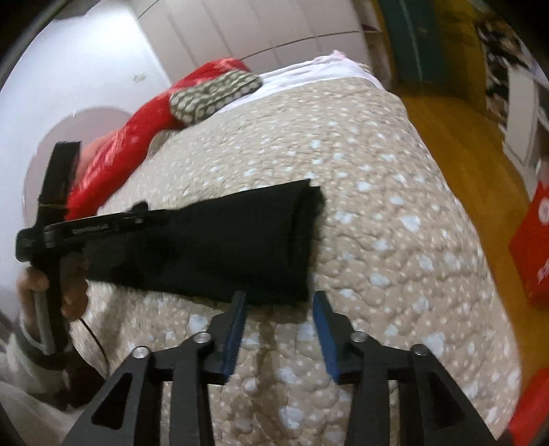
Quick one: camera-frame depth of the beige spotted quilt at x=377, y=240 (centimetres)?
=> 15.1 centimetres
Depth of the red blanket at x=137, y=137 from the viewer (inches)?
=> 25.3 inches
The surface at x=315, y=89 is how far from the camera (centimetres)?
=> 42.4 centimetres
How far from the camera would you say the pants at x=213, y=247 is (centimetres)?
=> 17.2 centimetres
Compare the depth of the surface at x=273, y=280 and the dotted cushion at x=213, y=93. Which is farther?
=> the dotted cushion at x=213, y=93
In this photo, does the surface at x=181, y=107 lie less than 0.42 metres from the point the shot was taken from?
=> no
